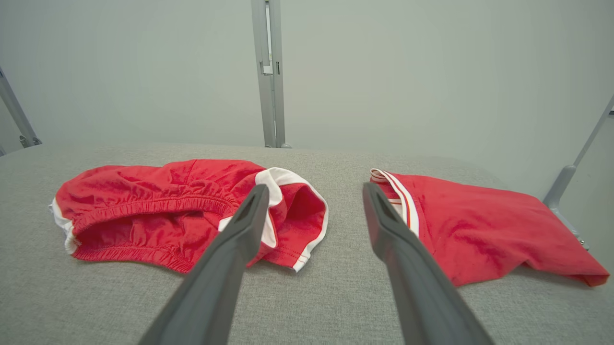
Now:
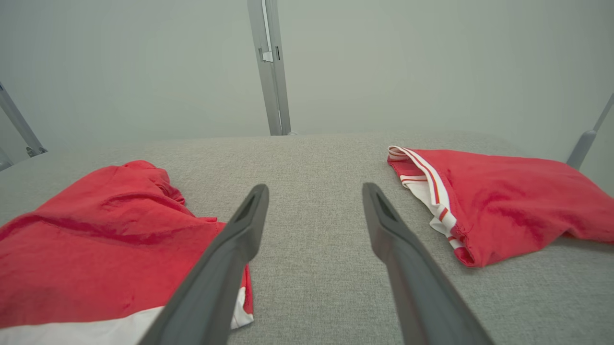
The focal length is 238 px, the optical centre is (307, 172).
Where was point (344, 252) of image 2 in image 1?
[318, 267]
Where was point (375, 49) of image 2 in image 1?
[370, 72]
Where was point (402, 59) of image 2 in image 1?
[395, 84]
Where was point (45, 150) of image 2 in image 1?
[39, 141]
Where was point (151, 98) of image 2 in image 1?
[151, 99]
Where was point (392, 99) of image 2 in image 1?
[383, 121]
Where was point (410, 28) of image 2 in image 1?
[405, 56]
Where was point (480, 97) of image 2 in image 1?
[467, 126]
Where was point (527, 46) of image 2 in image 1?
[513, 81]
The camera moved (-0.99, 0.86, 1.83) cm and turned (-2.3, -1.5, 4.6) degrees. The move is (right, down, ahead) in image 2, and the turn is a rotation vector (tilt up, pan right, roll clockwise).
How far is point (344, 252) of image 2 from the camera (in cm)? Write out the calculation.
In image 1: (318, 267)
Lens distortion: small
Corrected for the turn = (318, 267) rotated by (2.3, 1.5, -4.6) degrees = (331, 255)
Parallax in x = 331 − 344 = -13 px
Pixels from centre = 331 − 307 = 24 px
Depth = (focal length × move right − pixels from centre × move ahead) ÷ parallax = (238 × (-0.99) − 24 × 1.83) ÷ (-13) = (-235.62 − 43.92) ÷ (-13) = -279.54 ÷ (-13) = 21.5 cm
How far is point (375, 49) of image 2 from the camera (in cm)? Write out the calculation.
In image 1: (370, 72)
Lens distortion: small
Corrected for the turn = (370, 72) rotated by (2.3, 1.5, -4.6) degrees = (369, 55)
Parallax in x = 369 − 375 = -6 px, too small to triangulate
Depth ≈ 64.2 cm
